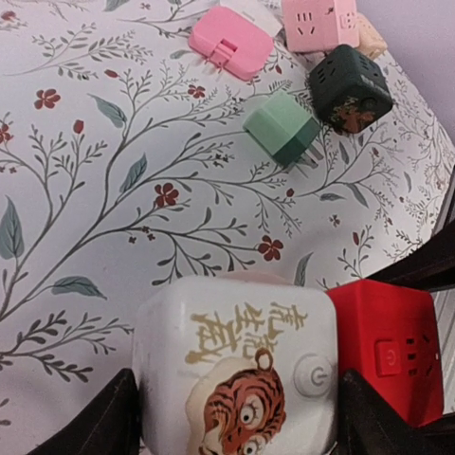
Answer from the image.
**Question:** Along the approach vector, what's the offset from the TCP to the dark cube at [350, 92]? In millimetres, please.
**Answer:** Roughly 206 mm ahead of the tips.

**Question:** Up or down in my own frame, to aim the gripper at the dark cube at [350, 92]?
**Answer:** It's up.

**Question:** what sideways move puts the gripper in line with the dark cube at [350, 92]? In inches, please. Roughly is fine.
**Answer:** 4 in right, approximately.

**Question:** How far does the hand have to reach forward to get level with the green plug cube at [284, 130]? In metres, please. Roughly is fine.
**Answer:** The green plug cube at [284, 130]: 0.16 m.

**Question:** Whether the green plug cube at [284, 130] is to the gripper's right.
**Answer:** Yes

